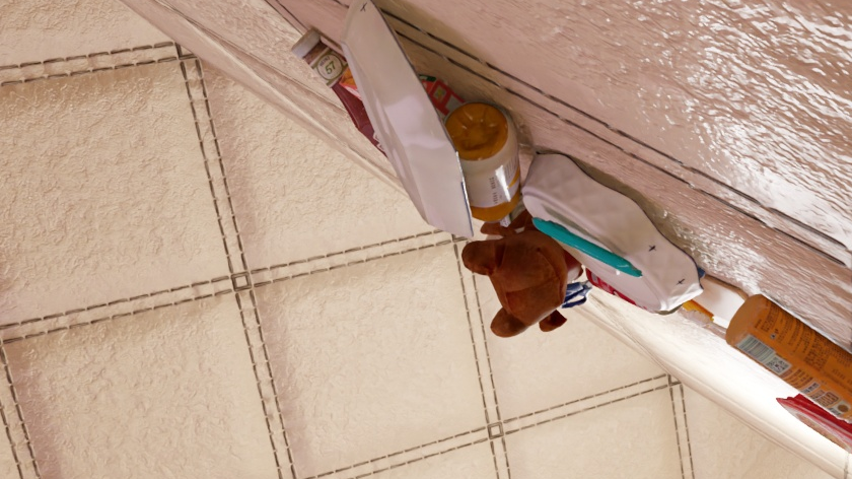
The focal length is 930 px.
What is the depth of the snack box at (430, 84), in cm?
91.9
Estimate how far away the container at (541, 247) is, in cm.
128.1
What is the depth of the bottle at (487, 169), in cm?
86.7
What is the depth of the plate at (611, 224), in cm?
88.3
